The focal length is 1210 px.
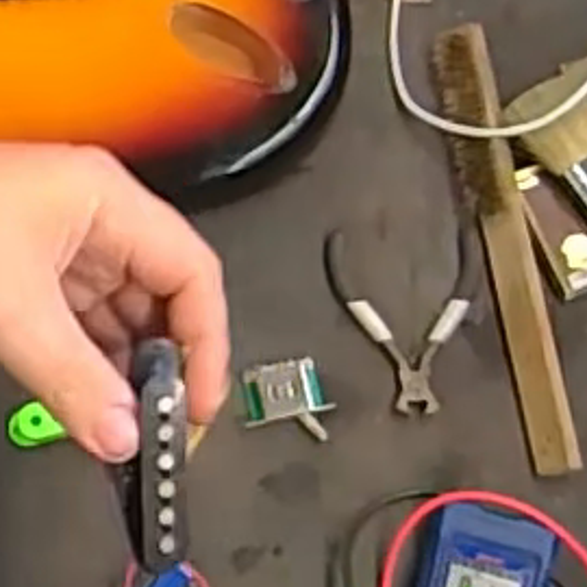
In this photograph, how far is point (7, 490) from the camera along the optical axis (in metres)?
0.60

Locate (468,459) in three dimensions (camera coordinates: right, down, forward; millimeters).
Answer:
(85, 81, 605)

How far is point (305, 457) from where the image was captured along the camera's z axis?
1.988ft

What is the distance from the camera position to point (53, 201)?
37.9cm

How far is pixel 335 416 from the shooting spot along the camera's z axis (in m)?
0.61

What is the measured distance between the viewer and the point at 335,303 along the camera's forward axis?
0.62m

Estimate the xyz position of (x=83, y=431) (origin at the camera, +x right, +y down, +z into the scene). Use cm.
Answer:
(-6.7, 4.4, 38.8)

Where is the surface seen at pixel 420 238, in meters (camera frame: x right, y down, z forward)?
(0.066, -0.029, 0.634)

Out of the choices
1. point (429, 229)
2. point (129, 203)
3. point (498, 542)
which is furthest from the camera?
point (429, 229)

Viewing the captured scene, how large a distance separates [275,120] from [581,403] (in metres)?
0.21

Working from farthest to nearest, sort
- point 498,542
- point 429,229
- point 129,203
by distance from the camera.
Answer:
1. point 429,229
2. point 498,542
3. point 129,203

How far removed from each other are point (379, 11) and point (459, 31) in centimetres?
5.3

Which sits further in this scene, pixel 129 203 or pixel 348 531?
pixel 348 531

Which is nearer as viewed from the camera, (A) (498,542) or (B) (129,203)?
(B) (129,203)

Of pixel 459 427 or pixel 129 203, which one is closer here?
pixel 129 203

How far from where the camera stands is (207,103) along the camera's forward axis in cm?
61.3

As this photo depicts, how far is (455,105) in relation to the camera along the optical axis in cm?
64.1

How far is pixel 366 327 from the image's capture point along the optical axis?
0.62 m

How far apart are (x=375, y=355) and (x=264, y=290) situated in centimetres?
6.6

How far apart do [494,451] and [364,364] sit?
76 mm

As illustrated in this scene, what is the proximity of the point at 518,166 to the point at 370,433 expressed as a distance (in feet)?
0.53

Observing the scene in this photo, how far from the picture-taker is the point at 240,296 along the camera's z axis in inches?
24.86

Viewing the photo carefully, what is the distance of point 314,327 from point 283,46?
0.471 feet
